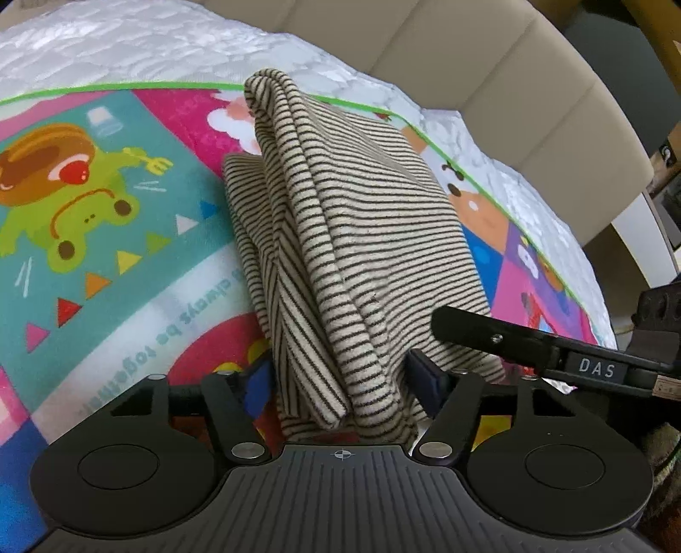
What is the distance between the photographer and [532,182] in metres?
0.588

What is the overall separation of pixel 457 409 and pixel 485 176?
47.0 centimetres

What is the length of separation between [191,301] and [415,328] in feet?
0.374

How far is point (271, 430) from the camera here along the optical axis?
5.30 inches

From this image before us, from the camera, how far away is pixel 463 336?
149 mm

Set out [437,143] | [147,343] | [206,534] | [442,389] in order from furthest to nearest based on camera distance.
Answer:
[437,143], [147,343], [442,389], [206,534]

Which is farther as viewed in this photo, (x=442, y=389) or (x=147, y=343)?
(x=147, y=343)

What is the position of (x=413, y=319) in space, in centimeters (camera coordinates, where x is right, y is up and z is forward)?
(3.4, -1.8, 15.0)

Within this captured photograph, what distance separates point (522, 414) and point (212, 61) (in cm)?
42.5

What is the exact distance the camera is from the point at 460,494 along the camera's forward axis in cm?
4.6

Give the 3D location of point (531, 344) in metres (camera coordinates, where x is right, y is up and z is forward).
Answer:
(0.084, -0.027, 0.122)

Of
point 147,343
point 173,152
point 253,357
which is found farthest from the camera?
point 173,152

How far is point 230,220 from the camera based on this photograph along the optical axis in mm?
193

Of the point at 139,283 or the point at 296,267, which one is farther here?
the point at 139,283

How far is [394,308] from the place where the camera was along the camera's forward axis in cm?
14.2

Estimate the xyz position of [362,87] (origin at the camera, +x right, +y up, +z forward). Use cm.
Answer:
(3.3, 30.3, 43.3)

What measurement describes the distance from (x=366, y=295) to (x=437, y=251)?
0.244ft

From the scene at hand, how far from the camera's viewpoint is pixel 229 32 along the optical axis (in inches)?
14.22

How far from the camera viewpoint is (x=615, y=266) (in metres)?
0.794

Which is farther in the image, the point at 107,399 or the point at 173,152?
the point at 173,152

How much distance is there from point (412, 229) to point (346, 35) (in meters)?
0.487

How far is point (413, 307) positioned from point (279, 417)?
8.1 cm

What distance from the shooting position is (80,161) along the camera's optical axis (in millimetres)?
151
